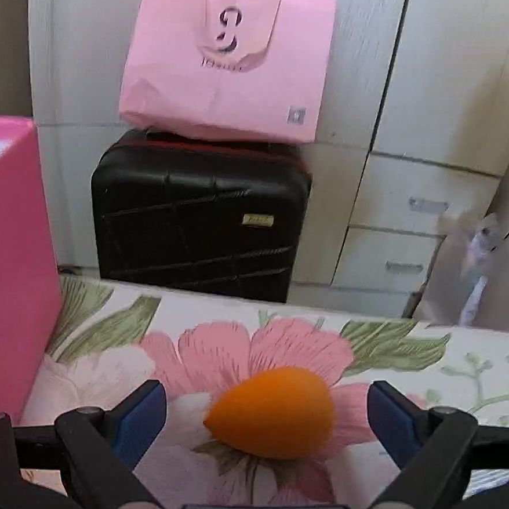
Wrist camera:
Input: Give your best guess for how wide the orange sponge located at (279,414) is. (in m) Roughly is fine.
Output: 0.05
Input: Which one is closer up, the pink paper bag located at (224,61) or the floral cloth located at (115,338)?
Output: floral cloth
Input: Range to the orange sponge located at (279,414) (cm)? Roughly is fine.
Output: 17
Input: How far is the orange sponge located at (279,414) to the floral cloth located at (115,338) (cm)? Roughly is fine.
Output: 10
